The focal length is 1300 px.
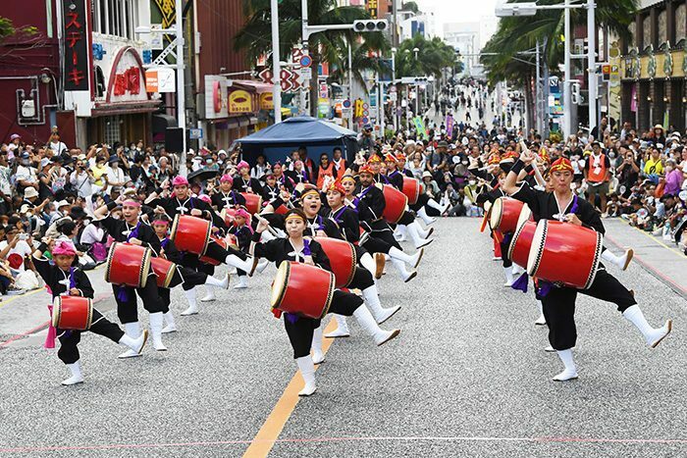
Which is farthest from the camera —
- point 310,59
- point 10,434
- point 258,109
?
point 258,109

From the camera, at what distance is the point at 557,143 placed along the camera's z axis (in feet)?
154

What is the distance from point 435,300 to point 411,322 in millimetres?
1992

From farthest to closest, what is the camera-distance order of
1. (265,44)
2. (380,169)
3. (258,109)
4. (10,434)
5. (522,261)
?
(258,109)
(265,44)
(380,169)
(522,261)
(10,434)

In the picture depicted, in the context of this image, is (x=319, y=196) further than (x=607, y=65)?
No

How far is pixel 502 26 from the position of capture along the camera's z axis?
211 feet

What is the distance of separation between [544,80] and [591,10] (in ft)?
114

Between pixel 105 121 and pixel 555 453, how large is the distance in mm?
32863

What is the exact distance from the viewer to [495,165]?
1750cm

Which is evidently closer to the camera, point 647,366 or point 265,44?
point 647,366

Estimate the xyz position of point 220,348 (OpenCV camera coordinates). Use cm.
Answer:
(-128, 124, 1353)

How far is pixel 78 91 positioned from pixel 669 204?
55.9 feet

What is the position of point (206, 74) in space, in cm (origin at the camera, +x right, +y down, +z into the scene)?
(-588, -666, 5603)

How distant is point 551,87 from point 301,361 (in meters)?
58.1

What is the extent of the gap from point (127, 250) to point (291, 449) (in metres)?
4.34

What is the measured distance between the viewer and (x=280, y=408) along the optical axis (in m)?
10.3

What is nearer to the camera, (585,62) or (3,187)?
(3,187)

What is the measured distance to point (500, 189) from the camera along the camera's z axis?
17.9 metres

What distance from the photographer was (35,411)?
10.6m

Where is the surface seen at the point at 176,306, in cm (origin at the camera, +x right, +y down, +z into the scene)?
(-220, 102, 1717)

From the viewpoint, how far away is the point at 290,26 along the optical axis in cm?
5131

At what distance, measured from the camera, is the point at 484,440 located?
902cm

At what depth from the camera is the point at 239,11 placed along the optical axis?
68.1 m
